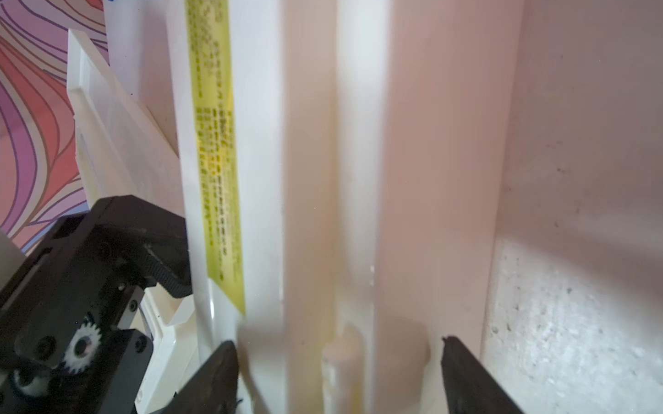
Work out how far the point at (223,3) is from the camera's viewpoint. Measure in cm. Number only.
6.9
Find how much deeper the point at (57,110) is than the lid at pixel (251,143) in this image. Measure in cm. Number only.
48.5
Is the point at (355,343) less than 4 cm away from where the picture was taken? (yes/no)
No
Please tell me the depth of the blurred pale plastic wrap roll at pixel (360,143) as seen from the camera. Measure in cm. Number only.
6.7
